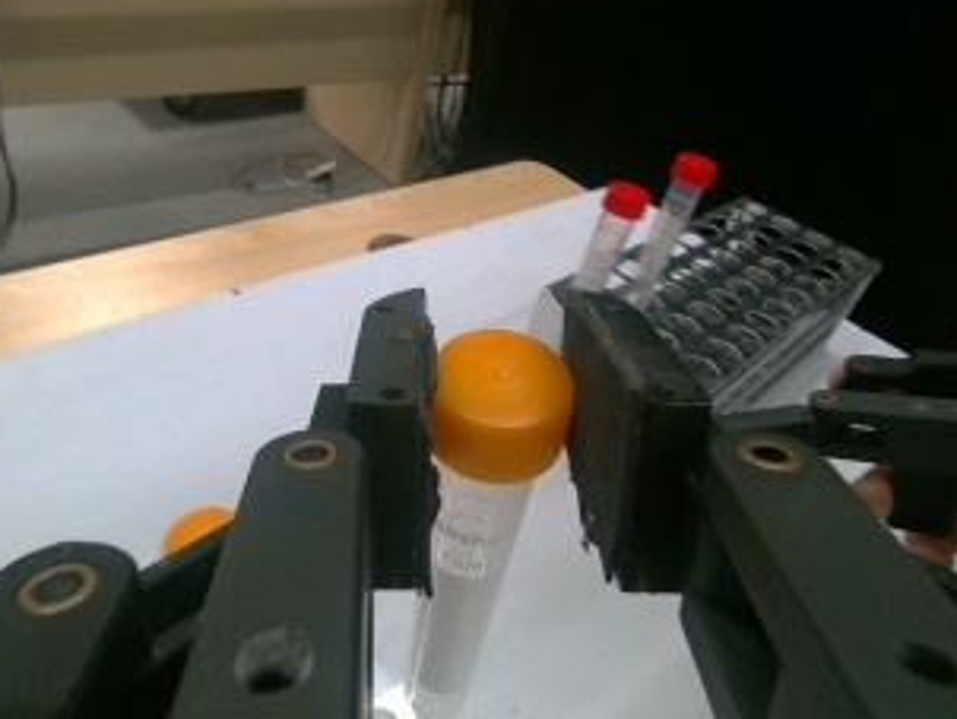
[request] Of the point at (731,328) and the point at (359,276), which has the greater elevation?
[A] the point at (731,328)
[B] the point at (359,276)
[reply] [A]
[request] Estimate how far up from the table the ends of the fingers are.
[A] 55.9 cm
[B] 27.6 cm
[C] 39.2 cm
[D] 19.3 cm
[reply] [D]
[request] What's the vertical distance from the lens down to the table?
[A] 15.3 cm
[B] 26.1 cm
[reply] [B]
